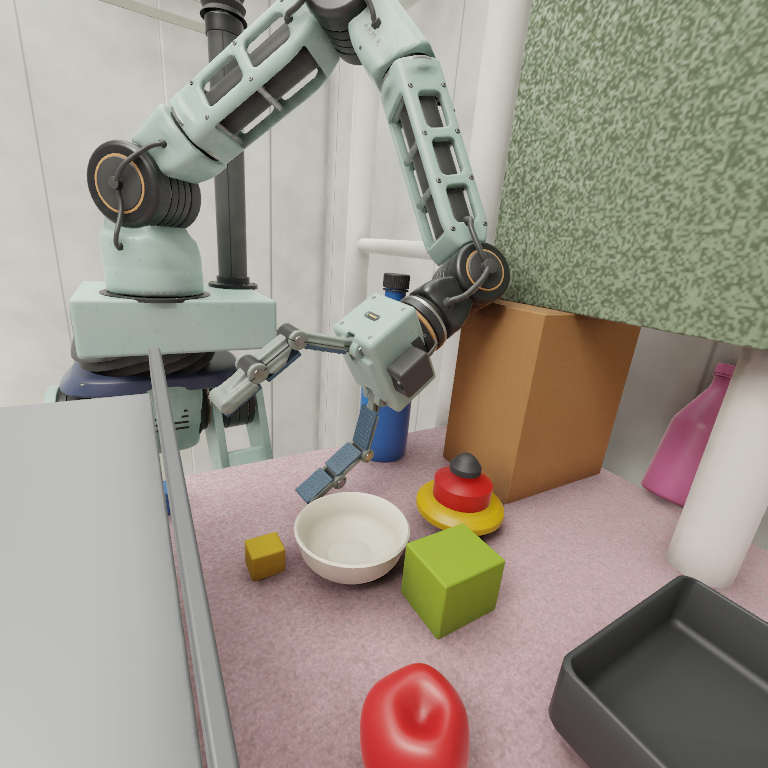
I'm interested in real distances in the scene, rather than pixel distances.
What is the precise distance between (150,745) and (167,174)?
596 millimetres

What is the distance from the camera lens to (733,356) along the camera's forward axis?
0.51m

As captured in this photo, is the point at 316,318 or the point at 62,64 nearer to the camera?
the point at 62,64

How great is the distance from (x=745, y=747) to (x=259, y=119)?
1.59 metres

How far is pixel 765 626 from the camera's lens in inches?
10.26

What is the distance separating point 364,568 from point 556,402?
27.9 cm

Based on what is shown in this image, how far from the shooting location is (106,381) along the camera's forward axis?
0.64 meters

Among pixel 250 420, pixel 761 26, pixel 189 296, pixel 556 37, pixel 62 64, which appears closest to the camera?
pixel 761 26

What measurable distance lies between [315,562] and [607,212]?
401 mm

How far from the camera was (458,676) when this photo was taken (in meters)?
0.27

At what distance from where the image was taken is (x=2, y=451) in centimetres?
24.3

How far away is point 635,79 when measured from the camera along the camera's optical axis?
347 mm

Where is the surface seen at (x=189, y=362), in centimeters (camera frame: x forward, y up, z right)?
(68.8, 3.6, -33.0)

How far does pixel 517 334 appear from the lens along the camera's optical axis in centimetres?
42.9

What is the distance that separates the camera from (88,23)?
1023mm

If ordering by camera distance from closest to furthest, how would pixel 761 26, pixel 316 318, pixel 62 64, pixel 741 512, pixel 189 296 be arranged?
pixel 761 26
pixel 741 512
pixel 189 296
pixel 62 64
pixel 316 318

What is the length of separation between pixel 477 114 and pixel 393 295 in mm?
286

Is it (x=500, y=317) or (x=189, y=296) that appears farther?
(x=189, y=296)

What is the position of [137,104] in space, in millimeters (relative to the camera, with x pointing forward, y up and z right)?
(1119, 770, -679)

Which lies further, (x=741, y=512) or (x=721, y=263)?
(x=741, y=512)

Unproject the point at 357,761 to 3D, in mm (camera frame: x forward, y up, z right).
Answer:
(223, -208, -15)

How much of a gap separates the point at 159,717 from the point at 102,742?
0.02 meters

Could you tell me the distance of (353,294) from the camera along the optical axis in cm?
91.8
